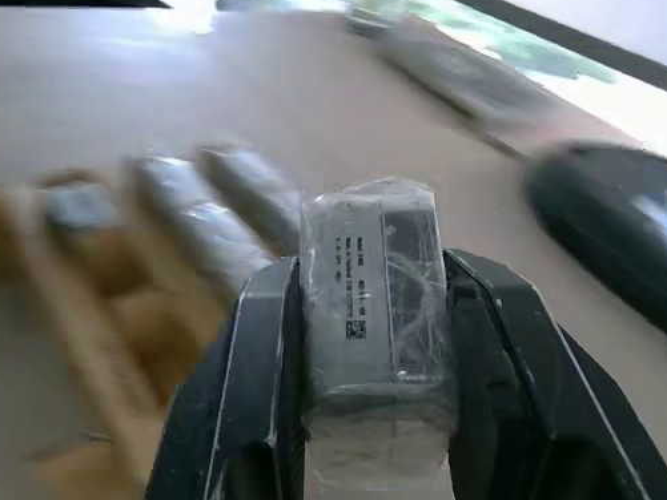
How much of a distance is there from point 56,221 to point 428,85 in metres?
0.466

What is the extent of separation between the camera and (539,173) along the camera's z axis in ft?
1.410

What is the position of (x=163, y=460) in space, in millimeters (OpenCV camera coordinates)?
(-19, 23, 58)

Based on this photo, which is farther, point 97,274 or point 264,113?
point 264,113

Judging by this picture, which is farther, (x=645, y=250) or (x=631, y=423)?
(x=645, y=250)

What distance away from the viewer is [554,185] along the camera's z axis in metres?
0.406

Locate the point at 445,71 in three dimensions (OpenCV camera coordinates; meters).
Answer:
(0.122, -0.197, 0.576)

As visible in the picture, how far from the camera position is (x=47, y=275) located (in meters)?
0.226

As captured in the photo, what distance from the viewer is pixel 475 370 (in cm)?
7.0

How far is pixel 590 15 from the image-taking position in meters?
0.774

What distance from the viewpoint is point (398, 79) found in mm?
604

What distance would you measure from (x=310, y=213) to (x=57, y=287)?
0.173m

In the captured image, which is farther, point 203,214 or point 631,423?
point 203,214

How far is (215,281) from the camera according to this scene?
0.769 feet

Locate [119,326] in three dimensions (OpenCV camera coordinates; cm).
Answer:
(-8.8, 3.1, 21.3)

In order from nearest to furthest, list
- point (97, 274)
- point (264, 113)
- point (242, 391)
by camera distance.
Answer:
point (242, 391), point (97, 274), point (264, 113)

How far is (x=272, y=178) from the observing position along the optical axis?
0.304 m

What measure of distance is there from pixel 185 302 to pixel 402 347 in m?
0.170

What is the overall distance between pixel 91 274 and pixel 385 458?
193mm

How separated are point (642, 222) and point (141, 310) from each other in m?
0.326

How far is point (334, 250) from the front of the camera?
8.7 cm

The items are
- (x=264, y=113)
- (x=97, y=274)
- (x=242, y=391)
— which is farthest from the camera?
(x=264, y=113)
